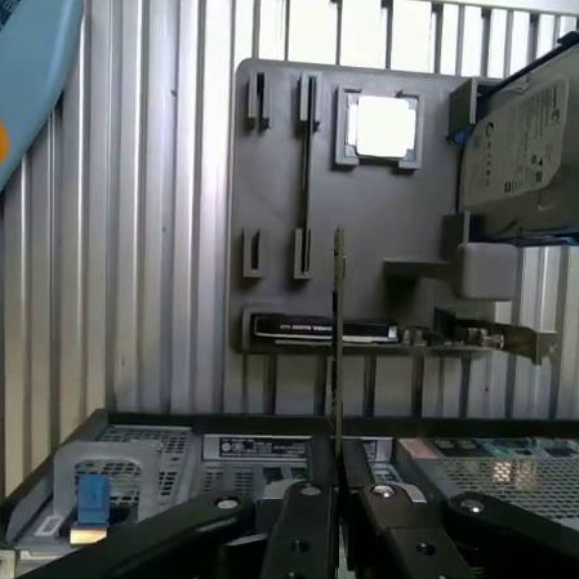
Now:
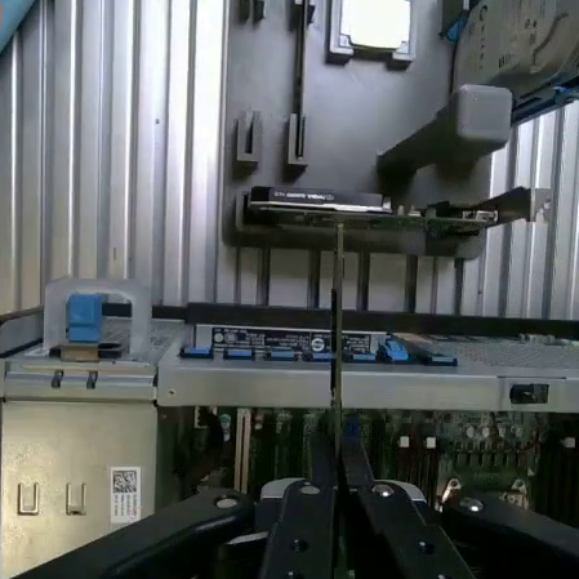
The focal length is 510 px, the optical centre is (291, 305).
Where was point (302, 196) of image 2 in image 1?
[307, 328]
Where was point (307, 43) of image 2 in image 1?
[312, 151]
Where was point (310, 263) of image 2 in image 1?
[317, 367]
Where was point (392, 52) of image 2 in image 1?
[398, 160]
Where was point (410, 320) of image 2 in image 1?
[416, 425]
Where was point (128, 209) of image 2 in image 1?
[135, 318]
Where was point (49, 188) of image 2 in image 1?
[58, 300]
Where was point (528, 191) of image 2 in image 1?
[533, 333]
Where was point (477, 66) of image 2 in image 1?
[484, 182]
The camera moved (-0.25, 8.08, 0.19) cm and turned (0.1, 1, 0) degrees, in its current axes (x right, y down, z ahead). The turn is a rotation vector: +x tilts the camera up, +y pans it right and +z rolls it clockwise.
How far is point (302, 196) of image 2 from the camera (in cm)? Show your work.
In image 1: (307, 328)
Lens distortion: small
Corrected for the turn = (307, 328) rotated by (-0.1, -1, 0) degrees = (298, 329)
Shift in y = 329 - 196 = 133 px
Pixels from centre = 329 - 305 = 24 px
Depth = (focal length * move down - pixels from centre * move ahead) / shift = (510 * 8.08 - 24 * 0.19) / 133 = (4120.8 - 4.56) / 133 = 4116.24 / 133 = 30.9 cm
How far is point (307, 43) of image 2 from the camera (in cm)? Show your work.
In image 1: (312, 151)
Lens distortion: small
Corrected for the turn = (312, 151) rotated by (-0.1, -1, 0) degrees = (303, 152)
Shift in y = 152 - 43 = 109 px
Pixels from centre = 152 - 305 = -153 px
Depth = (focal length * move down - pixels from centre * move ahead) / shift = (510 * 8.08 - (-153) * 0.19) / 109 = (4120.8 - (-29.07)) / 109 = 4149.87 / 109 = 38.1 cm
